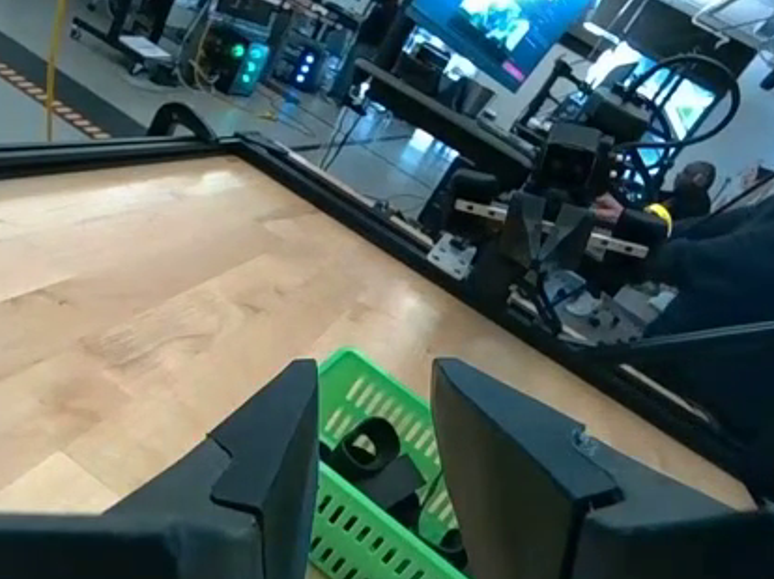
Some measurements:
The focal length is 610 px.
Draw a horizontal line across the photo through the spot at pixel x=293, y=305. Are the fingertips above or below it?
below
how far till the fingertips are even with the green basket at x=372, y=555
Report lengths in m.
0.111 m
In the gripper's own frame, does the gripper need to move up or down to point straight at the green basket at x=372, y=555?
down
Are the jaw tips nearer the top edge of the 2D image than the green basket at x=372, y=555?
yes
